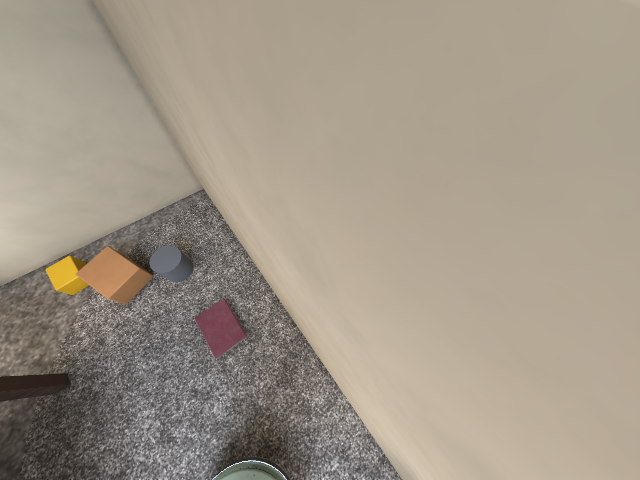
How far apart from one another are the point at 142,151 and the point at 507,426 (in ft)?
6.029

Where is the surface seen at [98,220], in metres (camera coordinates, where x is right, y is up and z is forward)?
(-1.446, 0.127, 1.562)

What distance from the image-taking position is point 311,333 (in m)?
0.917

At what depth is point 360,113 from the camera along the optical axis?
102 mm

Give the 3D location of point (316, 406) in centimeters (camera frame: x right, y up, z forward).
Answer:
(-1.9, -90.2, 129.7)

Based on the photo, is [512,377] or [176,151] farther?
[176,151]

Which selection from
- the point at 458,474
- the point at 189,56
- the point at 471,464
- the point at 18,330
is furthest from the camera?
the point at 18,330

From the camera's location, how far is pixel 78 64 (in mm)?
1007

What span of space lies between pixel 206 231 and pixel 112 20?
1.198 meters

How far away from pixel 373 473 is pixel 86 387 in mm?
1560

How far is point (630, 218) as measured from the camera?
5.3 cm

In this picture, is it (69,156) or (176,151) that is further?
(176,151)

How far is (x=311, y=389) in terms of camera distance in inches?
52.40

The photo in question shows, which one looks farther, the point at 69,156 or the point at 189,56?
the point at 69,156

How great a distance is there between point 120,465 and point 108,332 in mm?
661

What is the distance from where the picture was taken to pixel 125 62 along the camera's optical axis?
1091mm

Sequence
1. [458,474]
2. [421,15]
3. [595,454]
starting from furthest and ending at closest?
[458,474] → [595,454] → [421,15]

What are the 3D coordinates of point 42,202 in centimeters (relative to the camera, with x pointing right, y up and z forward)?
(-150.1, 20.3, 129.4)

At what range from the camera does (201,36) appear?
20.3 centimetres

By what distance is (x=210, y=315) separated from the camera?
143.9 centimetres

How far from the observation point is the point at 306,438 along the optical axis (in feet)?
4.045

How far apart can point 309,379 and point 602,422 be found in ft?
4.809

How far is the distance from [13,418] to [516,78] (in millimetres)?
2173
